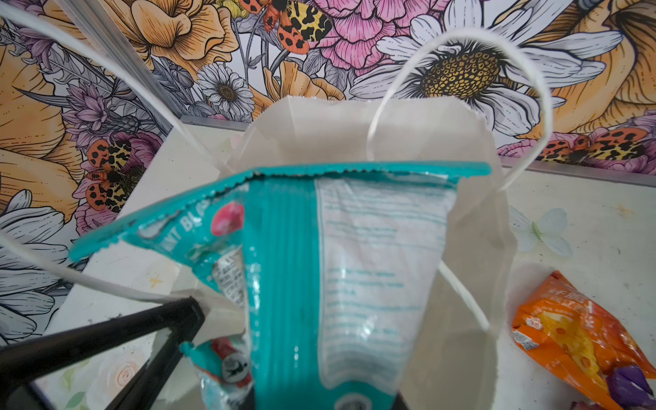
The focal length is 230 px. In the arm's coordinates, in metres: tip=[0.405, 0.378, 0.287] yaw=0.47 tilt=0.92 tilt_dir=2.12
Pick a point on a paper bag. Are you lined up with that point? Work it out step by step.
Paper bag: at (354, 131)
Spot straight below the gripper: (339, 340)
Gap right in the image ~ 0.025 m
Gap up in the image ~ 0.132 m
Image right, in the arm's axes = (cos(yaw), sin(yaw)) = (cos(0.47), sin(0.47)) = (0.892, 0.453)
Image up, in the arm's axes = (-sin(yaw), cos(yaw)) = (-0.453, 0.892)
Move = gap right * image right + gap up * image up = 0.025 * (0.892, 0.453) + 0.132 * (-0.453, 0.892) = (-0.037, 0.129) m
New position = tip + move = (0.405, 0.378) + (-0.037, 0.129) = (0.368, 0.507) m
Length of the move = sqrt((-0.037)**2 + 0.129**2) = 0.134 m
Lined up (within 0.02 m)? 0.134 >= 0.02, so no
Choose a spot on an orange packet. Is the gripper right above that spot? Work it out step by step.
Orange packet: at (568, 330)
Spot straight below the gripper: (339, 340)
Gap right in the image ~ 0.277 m
Gap up in the image ~ 0.009 m
Image right, in the arm's axes = (cos(yaw), sin(yaw)) = (cos(0.47), sin(0.47)) = (0.892, 0.453)
Image up, in the arm's axes = (-sin(yaw), cos(yaw)) = (-0.453, 0.892)
Move = gap right * image right + gap up * image up = 0.277 * (0.892, 0.453) + 0.009 * (-0.453, 0.892) = (0.243, 0.134) m
New position = tip + move = (0.405, 0.378) + (0.243, 0.134) = (0.648, 0.512) m
Length of the move = sqrt(0.243**2 + 0.134**2) = 0.277 m
Lined up (within 0.02 m)? 0.277 >= 0.02, so no
